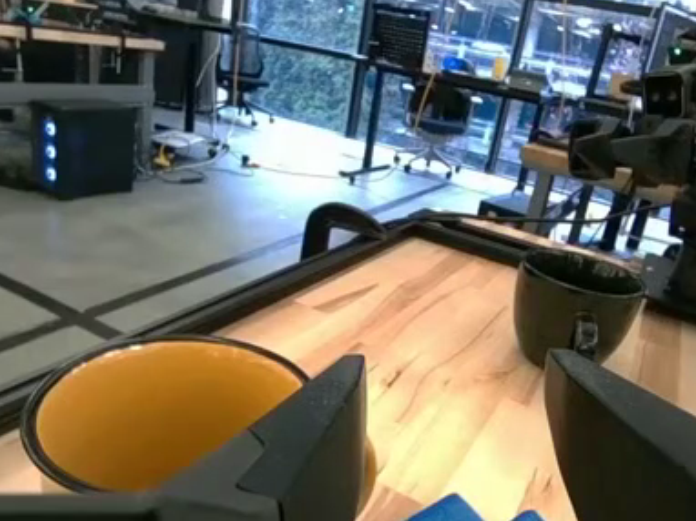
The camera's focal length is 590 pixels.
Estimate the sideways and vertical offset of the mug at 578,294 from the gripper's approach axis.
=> The in-plane displacement from the gripper axis to the mug at 578,294 amounts to 14.0 cm right and 12.9 cm down.
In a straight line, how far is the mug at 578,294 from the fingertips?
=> The fingertips are 41.3 cm from the mug at 578,294.
